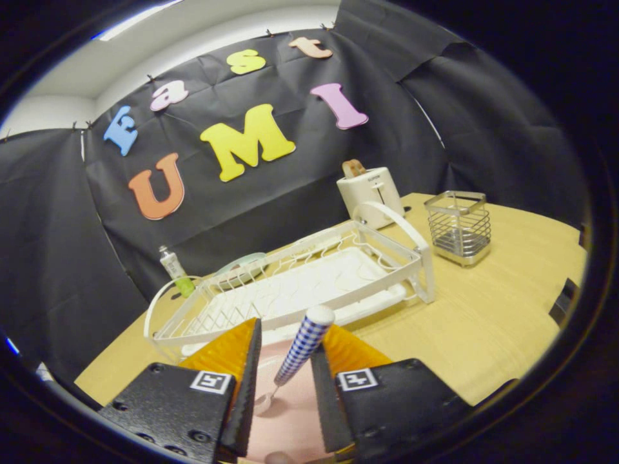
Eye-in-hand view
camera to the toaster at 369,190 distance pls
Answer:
Roughly 20.4 inches.
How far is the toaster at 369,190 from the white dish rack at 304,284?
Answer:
That's roughly 12.5 inches.
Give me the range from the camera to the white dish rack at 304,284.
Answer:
It's about 15.8 inches away.
